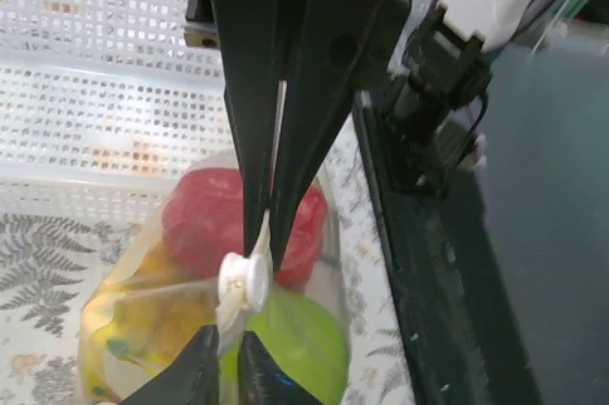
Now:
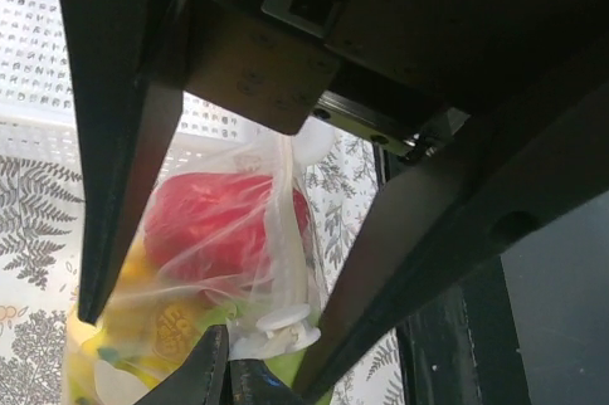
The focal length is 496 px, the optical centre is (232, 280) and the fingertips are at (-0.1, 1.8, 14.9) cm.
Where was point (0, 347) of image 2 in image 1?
[21, 395]
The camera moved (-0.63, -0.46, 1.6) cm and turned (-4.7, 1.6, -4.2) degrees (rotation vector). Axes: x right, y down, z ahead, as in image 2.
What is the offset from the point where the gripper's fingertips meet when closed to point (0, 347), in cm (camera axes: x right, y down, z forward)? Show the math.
Match in image 1: (21, 395)
Lens distortion: small
Corrected for the turn = (21, 395) rotated by (4.7, -1.6, 4.2) degrees = (1, 338)
Shift in y = 338 - 347 = -9 px, too small to triangulate
Estimated depth ≈ 34.5 cm
Right of the camera ≈ -16.3 cm
Down from the camera ≈ 4.8 cm
Offset = (right, down, depth) - fingertips = (-16.3, 4.8, 34.5) - (-0.1, 1.8, 14.9) = (-16.2, 3.0, 19.6) cm
Between the fingers? no
